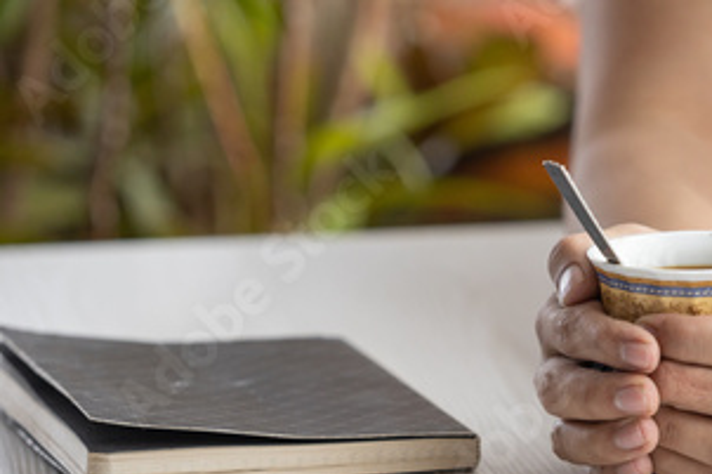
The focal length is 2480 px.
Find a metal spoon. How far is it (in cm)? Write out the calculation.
Position in the image: (581, 208)
Opposite edges: (548, 161), (616, 262)
Size in the image = sqrt((616 - 548)^2 + (262 - 161)^2) = 122 px
Physical size: about 4.9 cm
Distance = focal length * physical size / size in the image = 2480 * 4.9 / 122 = 99.6 cm
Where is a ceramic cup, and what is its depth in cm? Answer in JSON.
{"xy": [689, 272], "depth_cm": 98.7}
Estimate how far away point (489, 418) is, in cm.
114.7
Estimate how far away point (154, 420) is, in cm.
102.8
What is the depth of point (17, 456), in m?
1.09
